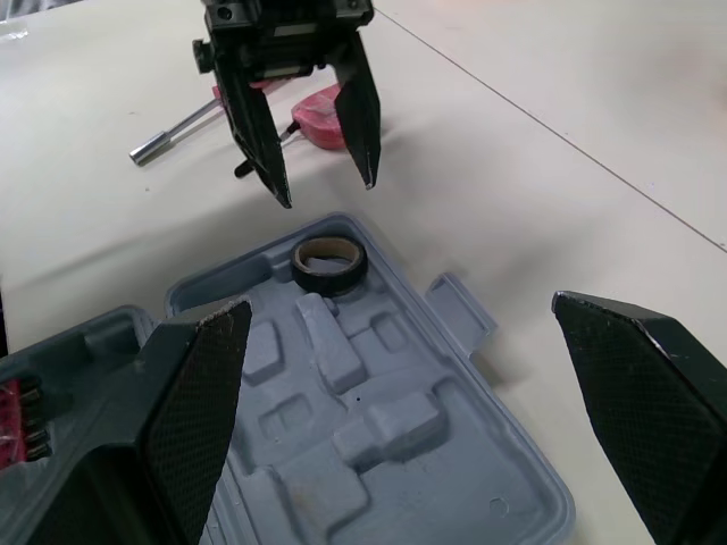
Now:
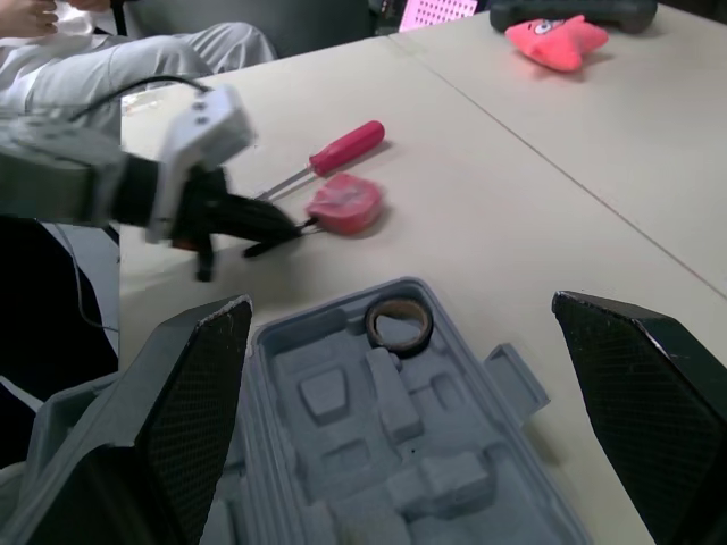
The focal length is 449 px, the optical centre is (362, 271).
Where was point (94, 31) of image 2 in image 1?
out of view
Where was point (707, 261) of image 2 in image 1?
[636, 168]
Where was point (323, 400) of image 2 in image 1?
[254, 357]
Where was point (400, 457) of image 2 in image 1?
[345, 406]
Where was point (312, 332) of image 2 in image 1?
[235, 284]
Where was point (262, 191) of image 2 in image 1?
[162, 132]
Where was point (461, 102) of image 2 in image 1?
[378, 18]
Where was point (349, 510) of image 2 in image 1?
[294, 471]
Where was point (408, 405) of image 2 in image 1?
[348, 351]
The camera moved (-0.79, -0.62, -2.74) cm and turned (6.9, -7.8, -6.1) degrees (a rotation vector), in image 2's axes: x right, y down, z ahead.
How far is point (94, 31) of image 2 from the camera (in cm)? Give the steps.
Same point in image 1: out of view, so can't triangulate
Depth by eye ≈ 116.9 cm
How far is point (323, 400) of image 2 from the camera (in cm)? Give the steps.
Same point in image 1: (254, 357)
Lens distortion: small
Corrected for the turn = (254, 357) rotated by (-6.9, 7.8, 6.1) degrees = (303, 403)
Disparity in x = 303 − 323 = -20 px
Pixels from centre = 303 − 362 = -59 px
Depth = (focal length × move right − pixels from centre × move ahead) / disparity = (449 × (-0.79) − (-59) × (-2.74)) / (-20) = (-354.71 − 161.66) / (-20) = -516.37 / (-20) = 25.8 cm
